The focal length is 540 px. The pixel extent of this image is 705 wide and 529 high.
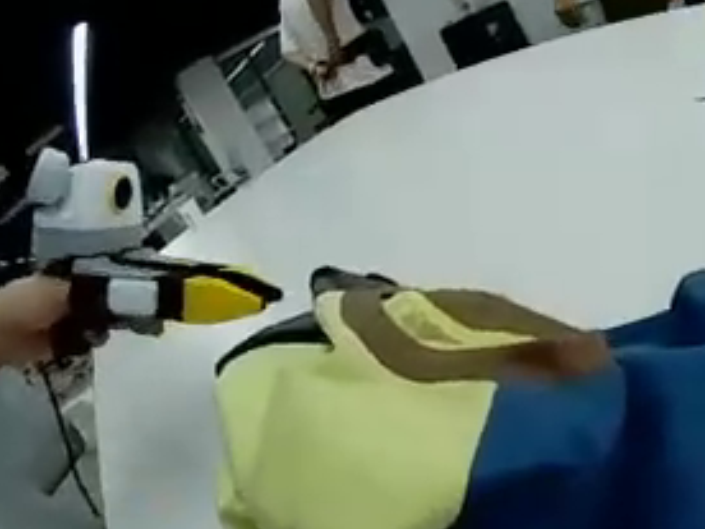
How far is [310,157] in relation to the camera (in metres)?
1.34

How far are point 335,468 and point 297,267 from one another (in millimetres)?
441

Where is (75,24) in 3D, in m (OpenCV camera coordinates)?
(-2.396, -1.966, 3.747)

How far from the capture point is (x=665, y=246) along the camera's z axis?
9.74 inches

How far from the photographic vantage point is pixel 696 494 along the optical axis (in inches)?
4.49

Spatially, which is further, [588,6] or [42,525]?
[588,6]

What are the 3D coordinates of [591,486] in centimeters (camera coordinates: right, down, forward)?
(6.5, 6.3, 13.1)

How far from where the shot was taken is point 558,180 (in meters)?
0.39

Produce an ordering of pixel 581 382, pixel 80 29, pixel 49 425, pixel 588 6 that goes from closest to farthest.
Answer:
pixel 581 382 < pixel 49 425 < pixel 588 6 < pixel 80 29

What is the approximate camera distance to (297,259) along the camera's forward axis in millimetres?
613

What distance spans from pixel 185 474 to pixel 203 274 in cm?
13.3

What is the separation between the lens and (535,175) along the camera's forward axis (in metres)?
0.43

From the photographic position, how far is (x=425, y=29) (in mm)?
3064

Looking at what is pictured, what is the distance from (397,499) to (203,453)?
24.4 cm

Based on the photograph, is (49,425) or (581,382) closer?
(581,382)

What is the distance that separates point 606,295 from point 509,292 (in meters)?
0.07

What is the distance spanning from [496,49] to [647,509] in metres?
2.75

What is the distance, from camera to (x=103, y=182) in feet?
1.15

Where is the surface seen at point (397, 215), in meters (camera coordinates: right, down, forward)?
(0.044, -0.049, 0.541)

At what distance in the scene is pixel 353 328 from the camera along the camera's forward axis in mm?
228

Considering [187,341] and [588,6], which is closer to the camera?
[187,341]

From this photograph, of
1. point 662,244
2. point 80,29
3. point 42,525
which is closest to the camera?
point 662,244

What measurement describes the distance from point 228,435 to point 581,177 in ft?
1.01
